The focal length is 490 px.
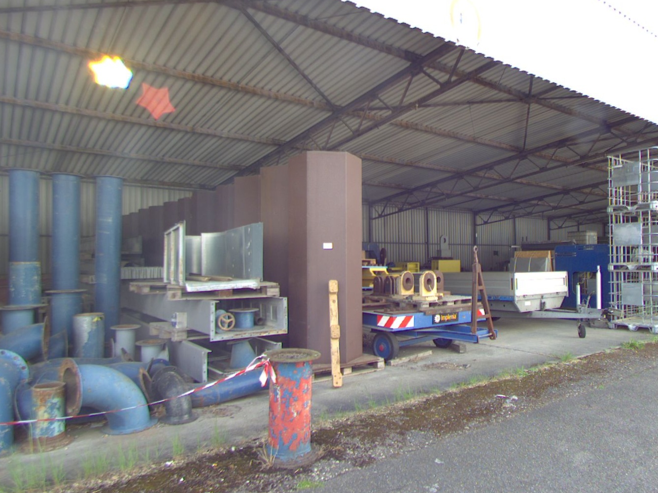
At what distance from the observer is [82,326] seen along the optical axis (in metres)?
5.94

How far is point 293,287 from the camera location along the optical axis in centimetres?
623

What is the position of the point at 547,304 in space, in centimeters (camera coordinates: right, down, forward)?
(421, 107, 908)

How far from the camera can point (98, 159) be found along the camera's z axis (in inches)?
598

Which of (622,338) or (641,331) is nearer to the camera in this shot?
(622,338)

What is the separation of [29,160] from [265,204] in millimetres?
11386

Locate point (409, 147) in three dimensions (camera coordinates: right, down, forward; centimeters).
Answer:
(258, -306, 1549)

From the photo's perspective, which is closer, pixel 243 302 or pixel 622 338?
pixel 243 302

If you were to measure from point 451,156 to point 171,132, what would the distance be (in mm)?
9063

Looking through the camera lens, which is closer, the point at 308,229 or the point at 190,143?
the point at 308,229

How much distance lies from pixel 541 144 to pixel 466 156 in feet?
8.43

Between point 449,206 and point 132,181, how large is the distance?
1570 cm

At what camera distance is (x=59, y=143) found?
1373 cm

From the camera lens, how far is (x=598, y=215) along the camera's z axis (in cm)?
3334

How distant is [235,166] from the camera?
53.8 feet

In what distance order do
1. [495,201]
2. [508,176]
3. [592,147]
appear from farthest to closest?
[495,201] → [508,176] → [592,147]

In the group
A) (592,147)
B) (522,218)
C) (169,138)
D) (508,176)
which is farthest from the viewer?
(522,218)

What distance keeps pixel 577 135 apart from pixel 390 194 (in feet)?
30.1

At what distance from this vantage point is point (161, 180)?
17.9m

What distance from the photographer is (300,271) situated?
6101 mm

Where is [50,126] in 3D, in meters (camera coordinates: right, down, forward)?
(-6.71, -2.80, 12.52)

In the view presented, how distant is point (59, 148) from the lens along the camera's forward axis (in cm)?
1372

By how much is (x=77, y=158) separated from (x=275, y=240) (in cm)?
1091
